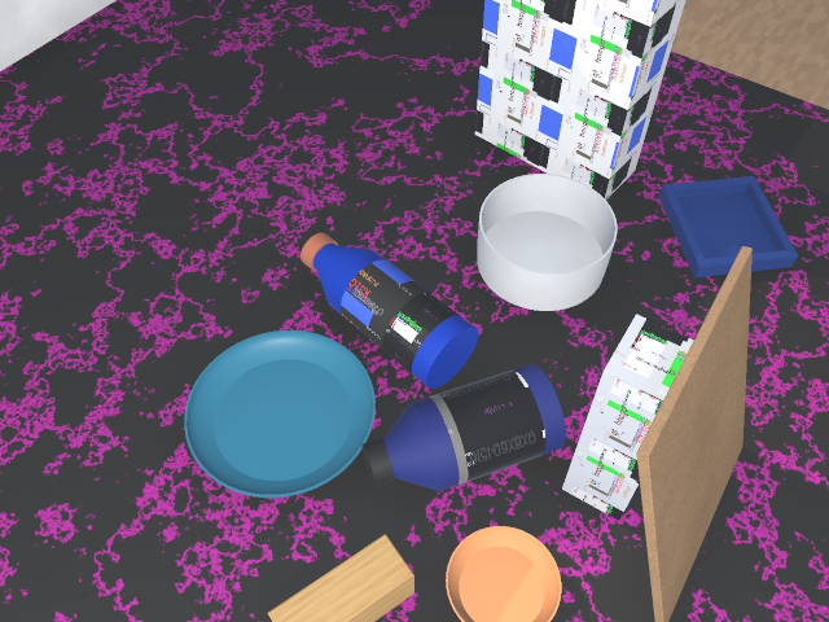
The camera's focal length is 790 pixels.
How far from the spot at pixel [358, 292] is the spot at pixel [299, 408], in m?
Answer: 0.097 m
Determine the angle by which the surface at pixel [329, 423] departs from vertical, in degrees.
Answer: 90 deg
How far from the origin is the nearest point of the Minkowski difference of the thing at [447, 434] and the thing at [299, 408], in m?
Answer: 0.007 m
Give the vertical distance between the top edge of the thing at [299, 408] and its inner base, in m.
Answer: 0.014 m
